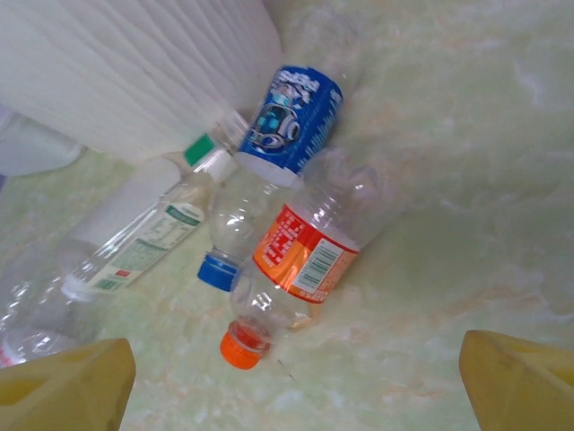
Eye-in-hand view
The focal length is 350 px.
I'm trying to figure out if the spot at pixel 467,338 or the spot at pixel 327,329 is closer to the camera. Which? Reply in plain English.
Should be the spot at pixel 467,338.
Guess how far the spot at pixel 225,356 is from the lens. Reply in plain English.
The camera is 0.235 metres from the spot at pixel 225,356.
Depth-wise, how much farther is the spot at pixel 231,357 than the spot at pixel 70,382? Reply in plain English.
By about 0.164 metres.
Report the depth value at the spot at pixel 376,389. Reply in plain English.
Looks like 0.212 metres.
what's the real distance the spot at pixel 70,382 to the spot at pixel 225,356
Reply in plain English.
0.177 metres or so.
